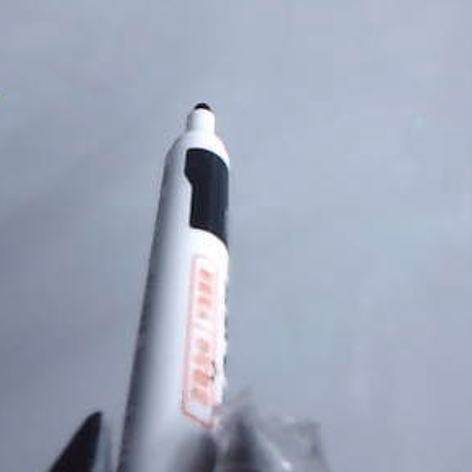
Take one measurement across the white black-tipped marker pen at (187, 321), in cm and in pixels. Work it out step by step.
Physical span ≈ 1.3 cm
Edge pixels: (141, 316), (223, 325)
Apparent span = √((223 - 141)² + (325 - 316)²) = 82 px
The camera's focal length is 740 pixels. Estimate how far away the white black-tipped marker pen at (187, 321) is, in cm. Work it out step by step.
Depth = focal length × physical span / apparent span = 740 × 1.3 / 82 = 11.7 cm
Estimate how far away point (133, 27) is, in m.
0.333
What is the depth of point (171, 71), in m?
0.337
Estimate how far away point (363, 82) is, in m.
0.320
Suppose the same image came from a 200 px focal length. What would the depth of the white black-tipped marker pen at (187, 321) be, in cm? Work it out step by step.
Depth = focal length × physical span / apparent span = 200 × 1.3 / 82 = 3.2 cm
